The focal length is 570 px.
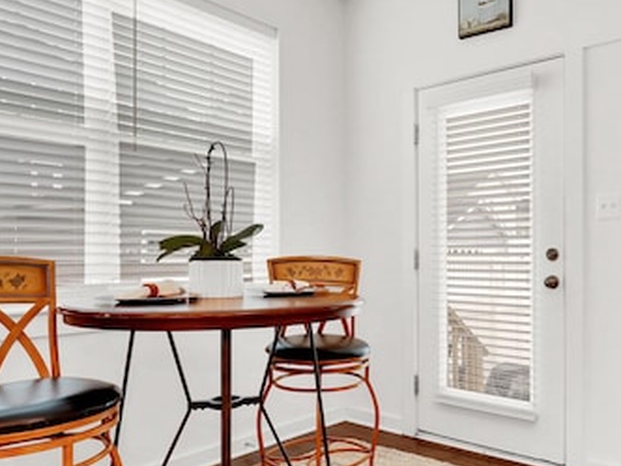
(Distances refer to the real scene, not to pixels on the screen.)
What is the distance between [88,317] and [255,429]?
1.77 m

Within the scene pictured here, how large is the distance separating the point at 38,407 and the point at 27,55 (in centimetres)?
158

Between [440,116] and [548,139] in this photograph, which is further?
[440,116]

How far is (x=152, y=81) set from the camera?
287 cm

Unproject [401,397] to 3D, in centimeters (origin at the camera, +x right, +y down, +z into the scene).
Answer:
(54, 97, 327)

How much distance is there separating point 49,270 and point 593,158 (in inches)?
87.5

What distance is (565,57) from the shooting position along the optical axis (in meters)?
2.55

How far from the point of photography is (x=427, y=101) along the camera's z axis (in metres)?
3.18

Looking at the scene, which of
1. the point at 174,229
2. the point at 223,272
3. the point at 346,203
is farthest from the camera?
the point at 346,203

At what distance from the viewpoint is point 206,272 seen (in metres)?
2.05

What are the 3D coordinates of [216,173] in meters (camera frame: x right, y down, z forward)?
(-0.47, -0.31, 3.13)

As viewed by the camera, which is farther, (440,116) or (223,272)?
(440,116)

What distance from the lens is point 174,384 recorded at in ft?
9.31

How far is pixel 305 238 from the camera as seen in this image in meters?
3.46

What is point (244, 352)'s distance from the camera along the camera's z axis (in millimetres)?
3117

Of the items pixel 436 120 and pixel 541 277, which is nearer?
pixel 541 277

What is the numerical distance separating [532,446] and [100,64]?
269cm

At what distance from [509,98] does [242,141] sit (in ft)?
4.77

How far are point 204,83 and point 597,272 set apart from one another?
2174 mm

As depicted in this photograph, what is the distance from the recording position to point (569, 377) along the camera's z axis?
98.8 inches

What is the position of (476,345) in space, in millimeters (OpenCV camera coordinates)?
(895, 606, 2932)

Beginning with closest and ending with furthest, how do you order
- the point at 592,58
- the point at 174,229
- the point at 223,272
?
1. the point at 223,272
2. the point at 592,58
3. the point at 174,229

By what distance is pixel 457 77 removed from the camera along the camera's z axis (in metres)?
3.02
